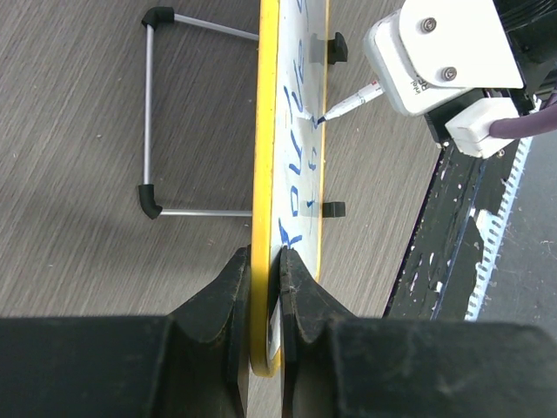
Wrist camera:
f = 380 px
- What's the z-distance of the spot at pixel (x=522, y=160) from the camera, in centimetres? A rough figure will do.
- Around 47 centimetres.
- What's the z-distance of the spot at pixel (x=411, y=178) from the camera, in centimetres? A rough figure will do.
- Around 39 centimetres.
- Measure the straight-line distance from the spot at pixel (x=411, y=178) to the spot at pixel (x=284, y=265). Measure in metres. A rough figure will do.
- Around 0.31 metres.
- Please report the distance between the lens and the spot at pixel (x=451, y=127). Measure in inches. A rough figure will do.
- Around 6 inches.
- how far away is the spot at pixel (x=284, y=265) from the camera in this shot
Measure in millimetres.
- Around 120 millimetres.
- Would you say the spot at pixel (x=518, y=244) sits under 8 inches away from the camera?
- No.
